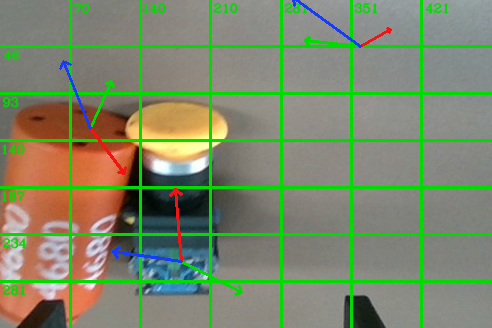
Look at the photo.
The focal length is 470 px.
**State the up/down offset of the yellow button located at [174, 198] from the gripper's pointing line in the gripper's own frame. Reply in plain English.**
For the arm to point straight at the yellow button located at [174, 198], its up/down shift in the gripper's own frame is 0.033 meters up.

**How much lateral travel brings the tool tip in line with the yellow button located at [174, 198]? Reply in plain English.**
The lateral move that lines the hand up with the yellow button located at [174, 198] is 0.015 meters left.

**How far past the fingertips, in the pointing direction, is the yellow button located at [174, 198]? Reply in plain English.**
Depth-wise, along the approach, the yellow button located at [174, 198] lies in front of the fingers by 0.026 meters.

